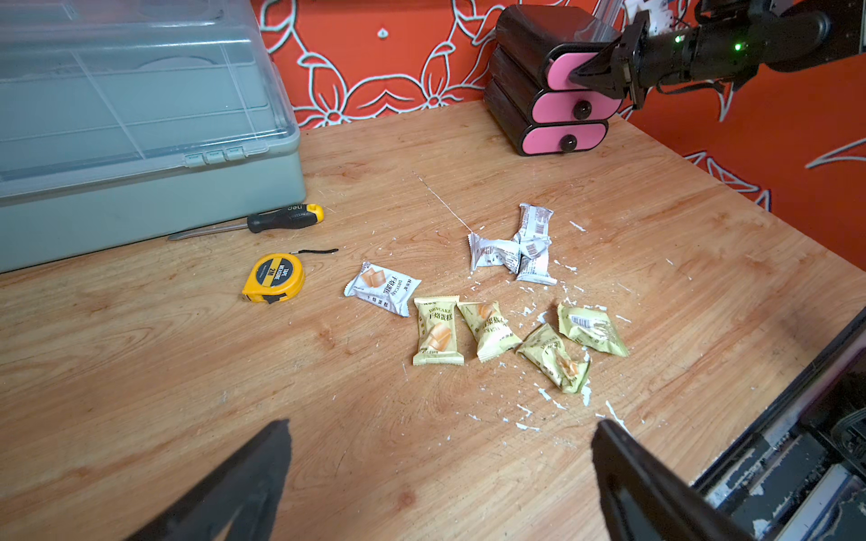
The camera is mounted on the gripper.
Is the statement 'the yellow tape measure is to the left of the gripper, as the camera sees it' true or false?
true
As a diptych made by cutting this image in two, which panel omits the yellow tape measure, right or left?
right
